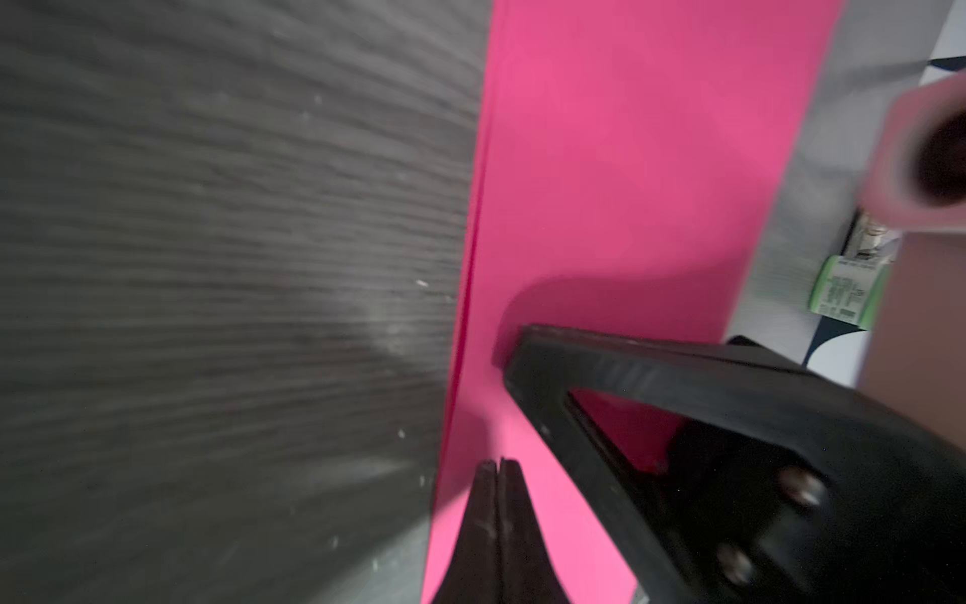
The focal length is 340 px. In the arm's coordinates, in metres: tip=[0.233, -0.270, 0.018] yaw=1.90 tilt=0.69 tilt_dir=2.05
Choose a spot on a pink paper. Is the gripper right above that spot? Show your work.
Pink paper: pixel (645, 101)
Going straight down, the gripper lands at: (484, 474)
Error right in the image ≈ 0.041 m
Error up in the image ≈ 0.092 m
Image right, in the arm's axes = (cos(yaw), sin(yaw)) = (cos(1.90), sin(1.90)) = (-0.323, 0.946)
Image up, in the arm's axes = (-sin(yaw), cos(yaw)) = (-0.946, -0.323)
Move = error right · image right + error up · image up = 0.041 · (-0.323, 0.946) + 0.092 · (-0.946, -0.323) = (-0.100, 0.009) m
New position = tip + move = (0.233, -0.270) + (-0.100, 0.009) = (0.133, -0.261) m
Length of the move = √((-0.100)² + 0.009²) = 0.100 m
Lined up (within 0.02 m)? 0.100 ≥ 0.02, so no
